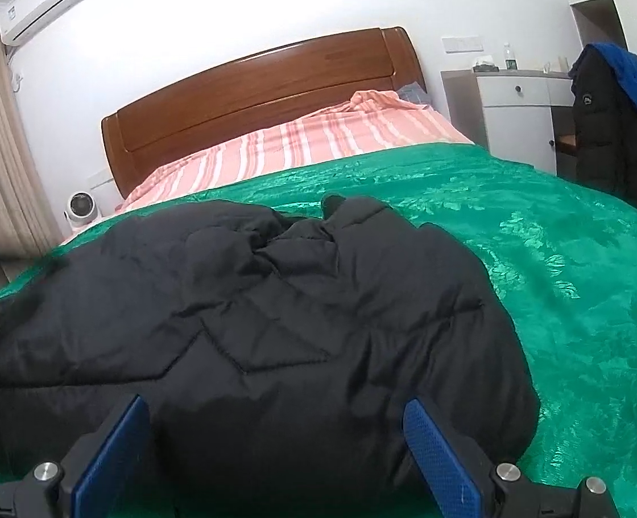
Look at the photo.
Can you tell how far the spot at pixel (x=434, y=450) is from the camera?
Answer:
~8.2 centimetres.
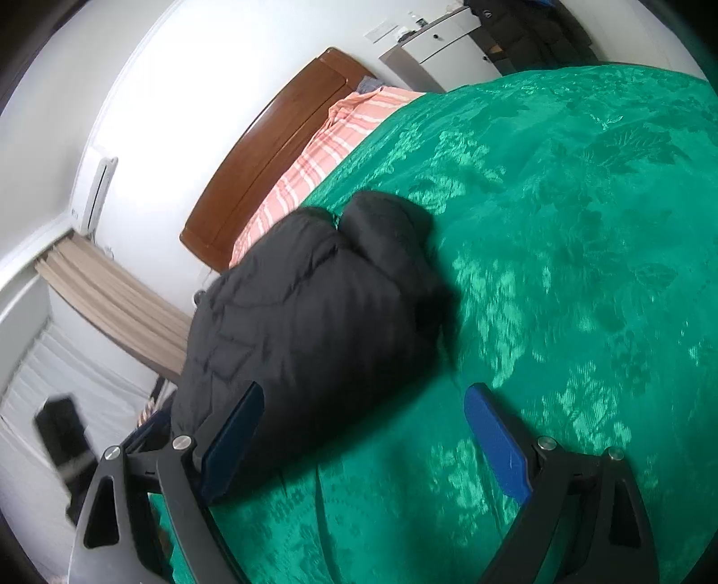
Can you tell how far the spot at pixel (x=536, y=493) is from the camera?
Answer:
~4.6 centimetres.
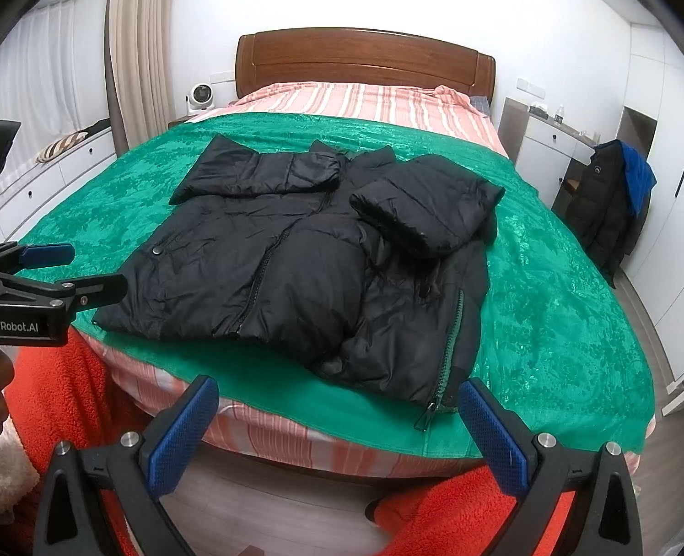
Can you tell how far the spot at pixel (x=285, y=222) is from the camera?
Answer:
~38.9 centimetres.
